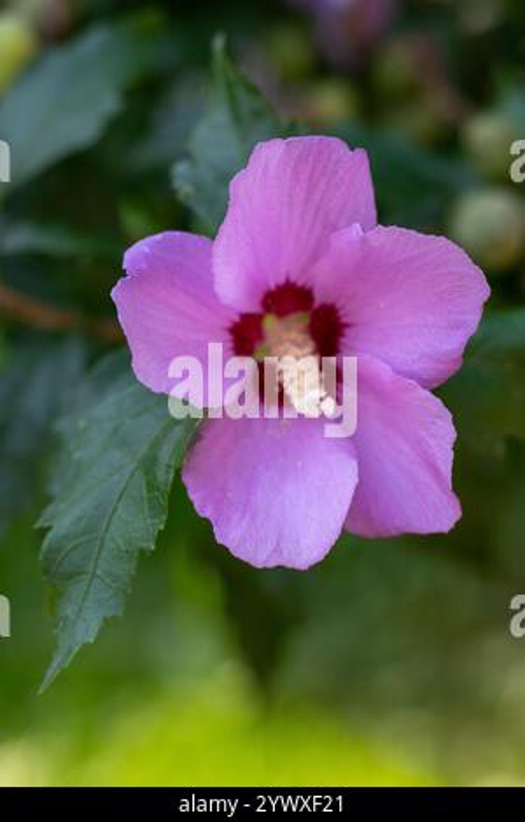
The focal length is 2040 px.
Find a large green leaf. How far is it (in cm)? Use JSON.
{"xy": [107, 506], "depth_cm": 41.0}
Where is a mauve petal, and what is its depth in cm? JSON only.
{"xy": [401, 457], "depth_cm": 40.7}
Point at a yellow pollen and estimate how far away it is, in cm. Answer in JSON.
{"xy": [296, 362], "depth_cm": 42.4}
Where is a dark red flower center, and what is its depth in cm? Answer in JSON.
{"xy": [287, 308], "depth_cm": 42.4}
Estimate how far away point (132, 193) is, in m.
0.571
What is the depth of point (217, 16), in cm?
62.6
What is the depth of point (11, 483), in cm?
53.7
